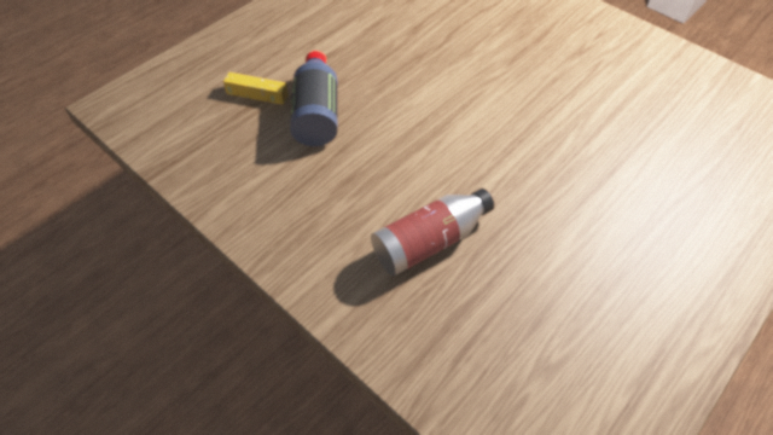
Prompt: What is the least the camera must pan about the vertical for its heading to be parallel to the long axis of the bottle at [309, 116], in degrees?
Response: ~3 deg

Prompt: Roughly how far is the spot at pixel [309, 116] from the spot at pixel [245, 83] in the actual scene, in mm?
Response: ~141mm

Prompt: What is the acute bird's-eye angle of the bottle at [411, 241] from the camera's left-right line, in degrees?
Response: ~32 deg

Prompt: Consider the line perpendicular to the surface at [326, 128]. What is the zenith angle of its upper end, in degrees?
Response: ~90 deg

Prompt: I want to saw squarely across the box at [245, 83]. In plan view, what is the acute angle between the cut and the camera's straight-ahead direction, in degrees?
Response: ~15 deg

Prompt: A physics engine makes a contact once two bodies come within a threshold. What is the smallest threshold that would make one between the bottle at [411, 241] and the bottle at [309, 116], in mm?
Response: ~163mm

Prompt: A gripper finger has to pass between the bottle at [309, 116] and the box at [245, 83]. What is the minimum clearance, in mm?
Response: ~11mm

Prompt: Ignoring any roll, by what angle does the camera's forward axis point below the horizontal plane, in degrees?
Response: ~54 deg

